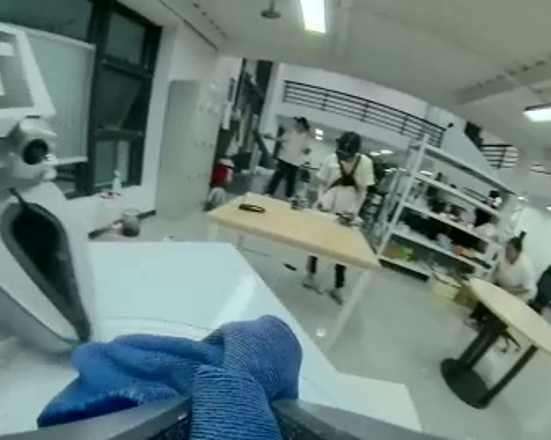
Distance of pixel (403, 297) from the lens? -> Approximately 280 cm.
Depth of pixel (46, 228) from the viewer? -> Approximately 12 cm.
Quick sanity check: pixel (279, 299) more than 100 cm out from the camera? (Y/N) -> Y.
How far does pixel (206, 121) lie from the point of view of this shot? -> Approximately 315 cm.
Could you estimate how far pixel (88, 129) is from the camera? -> Approximately 209 cm.
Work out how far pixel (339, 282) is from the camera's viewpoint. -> Approximately 222 cm.
